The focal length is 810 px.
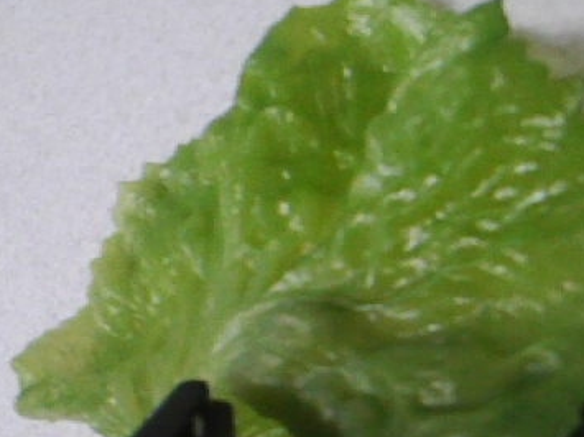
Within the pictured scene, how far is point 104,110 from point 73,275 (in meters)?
0.042

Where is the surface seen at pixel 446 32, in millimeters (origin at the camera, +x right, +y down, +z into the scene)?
(26, -32, 137)

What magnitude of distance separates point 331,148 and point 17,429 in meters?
0.109

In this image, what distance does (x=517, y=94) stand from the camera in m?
0.118

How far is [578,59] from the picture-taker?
139 mm

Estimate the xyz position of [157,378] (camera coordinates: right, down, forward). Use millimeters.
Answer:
(-24, 28, 146)

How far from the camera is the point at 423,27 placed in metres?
0.141

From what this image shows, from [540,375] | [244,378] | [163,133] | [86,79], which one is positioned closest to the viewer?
[540,375]

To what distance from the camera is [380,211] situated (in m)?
0.124

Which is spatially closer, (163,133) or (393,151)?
(393,151)

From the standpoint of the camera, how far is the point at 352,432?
108 mm

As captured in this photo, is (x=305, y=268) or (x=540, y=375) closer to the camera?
(x=540, y=375)

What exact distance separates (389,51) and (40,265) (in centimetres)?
10.9

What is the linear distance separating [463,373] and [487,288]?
0.48 inches

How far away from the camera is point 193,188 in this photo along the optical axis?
147mm

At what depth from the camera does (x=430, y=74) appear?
13.3cm

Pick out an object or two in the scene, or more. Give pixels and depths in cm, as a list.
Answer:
- lettuce leaf (357, 296): 12.0 cm

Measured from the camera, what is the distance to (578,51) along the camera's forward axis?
0.139m
